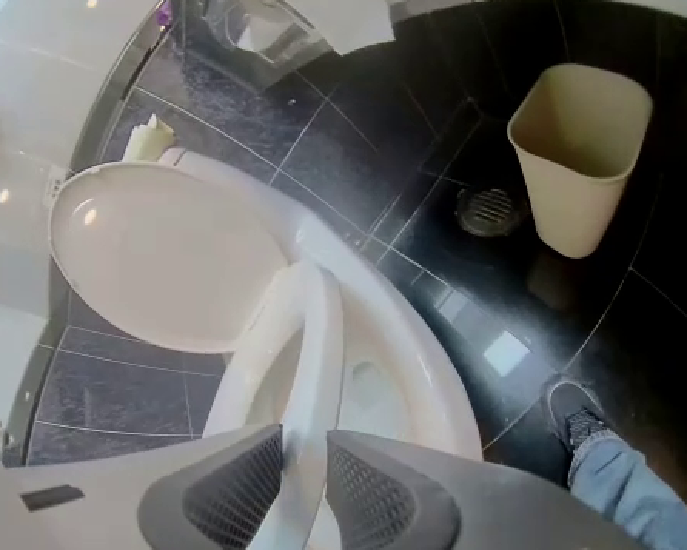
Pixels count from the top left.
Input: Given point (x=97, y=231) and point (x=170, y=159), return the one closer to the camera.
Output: point (x=97, y=231)
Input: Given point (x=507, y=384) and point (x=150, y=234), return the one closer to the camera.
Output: point (x=150, y=234)
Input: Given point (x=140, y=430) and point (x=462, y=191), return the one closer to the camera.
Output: point (x=140, y=430)
